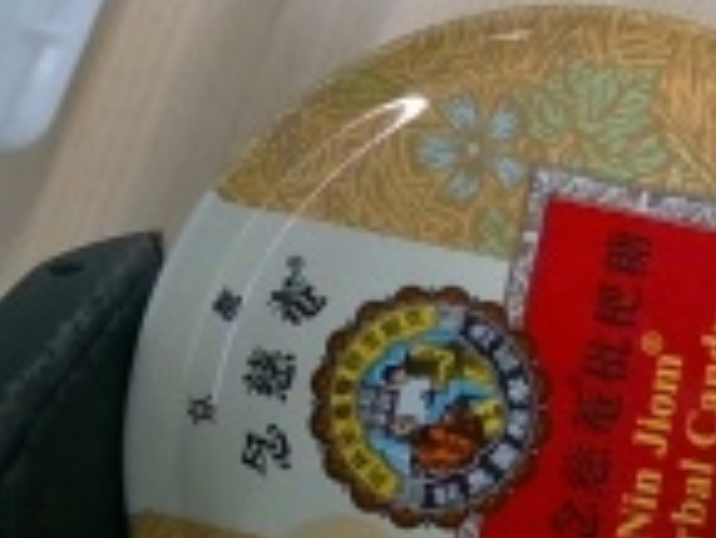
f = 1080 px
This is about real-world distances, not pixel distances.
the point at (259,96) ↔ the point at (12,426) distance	11.8 cm
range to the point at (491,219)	7.6 cm
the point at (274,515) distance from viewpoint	7.7 cm
